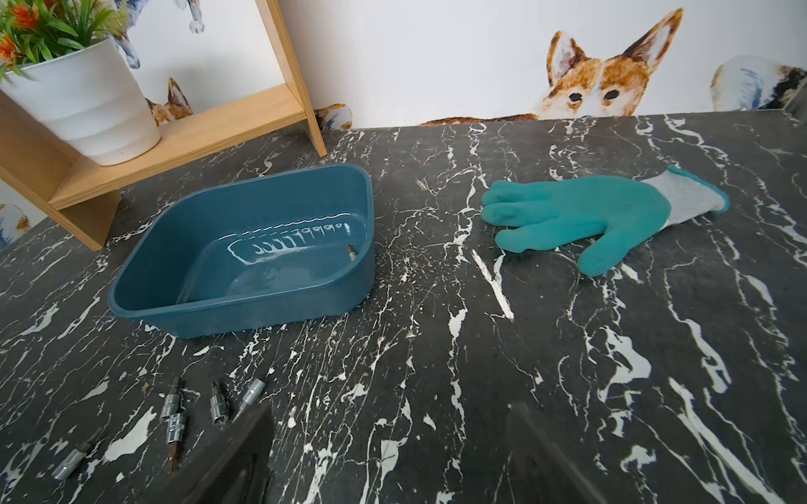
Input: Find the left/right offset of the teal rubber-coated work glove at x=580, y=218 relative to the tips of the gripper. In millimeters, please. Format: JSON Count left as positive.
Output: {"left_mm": -186}
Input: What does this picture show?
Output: A dark, marble-patterned surface holds a blue plastic tub, a teal work glove and several small metal-ended pieces, with a potted plant on a wooden shelf and animal pictures on the wall behind.
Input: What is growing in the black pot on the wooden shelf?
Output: The pot is white, not black; it holds a leafy plant with orange flowers.
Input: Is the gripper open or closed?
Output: It is open.
